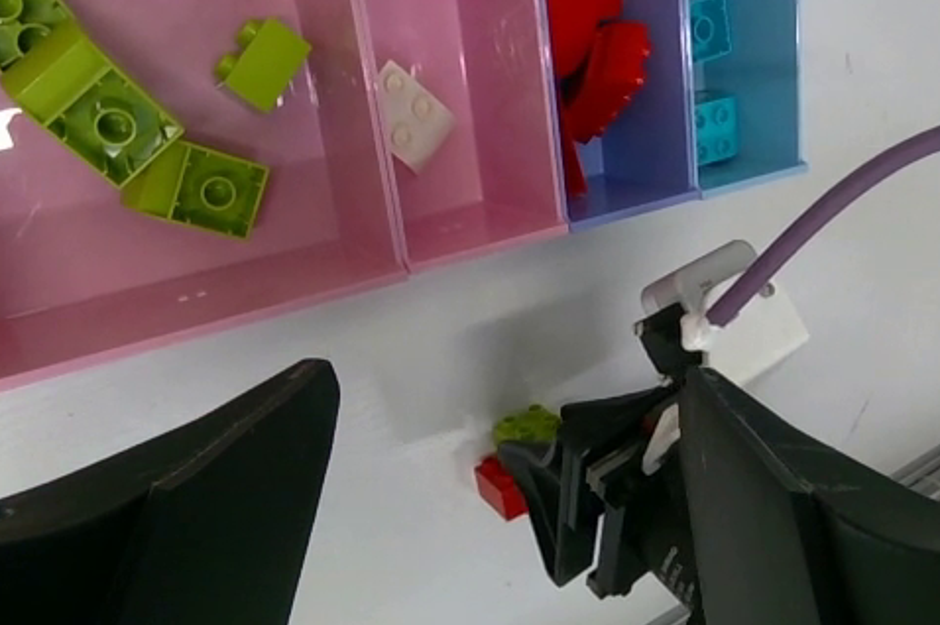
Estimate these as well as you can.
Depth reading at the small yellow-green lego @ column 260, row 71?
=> 29.2 cm
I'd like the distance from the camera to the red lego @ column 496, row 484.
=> 40.4 cm
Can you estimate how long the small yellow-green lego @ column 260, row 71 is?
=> 3.1 cm
